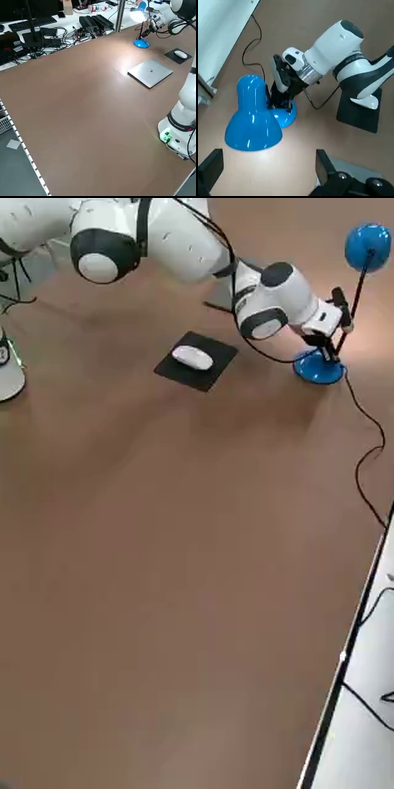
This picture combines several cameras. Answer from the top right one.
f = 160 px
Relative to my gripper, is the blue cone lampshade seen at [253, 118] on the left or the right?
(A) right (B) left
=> B
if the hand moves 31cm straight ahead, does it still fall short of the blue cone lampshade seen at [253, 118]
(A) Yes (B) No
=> B
